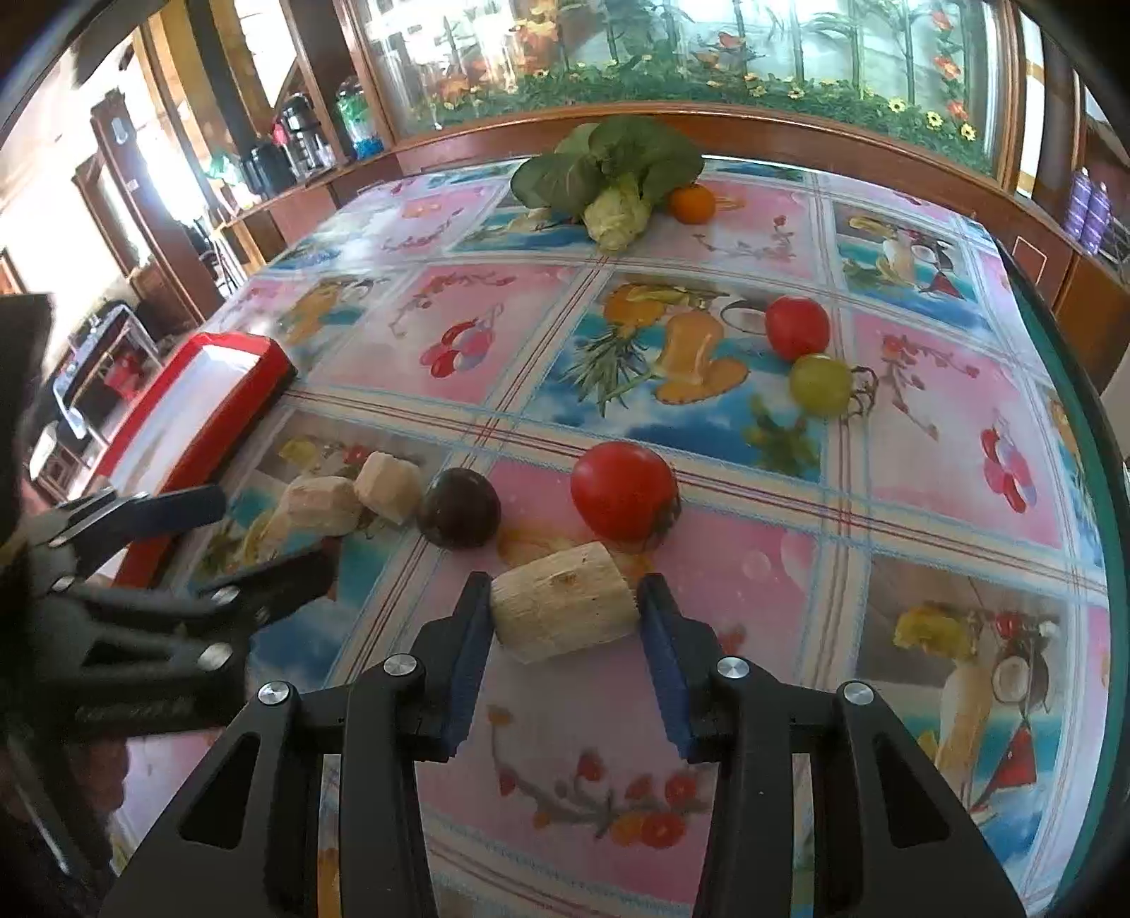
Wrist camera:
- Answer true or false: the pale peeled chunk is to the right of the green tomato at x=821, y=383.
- False.
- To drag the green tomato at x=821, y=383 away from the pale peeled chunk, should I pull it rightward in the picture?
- Yes.
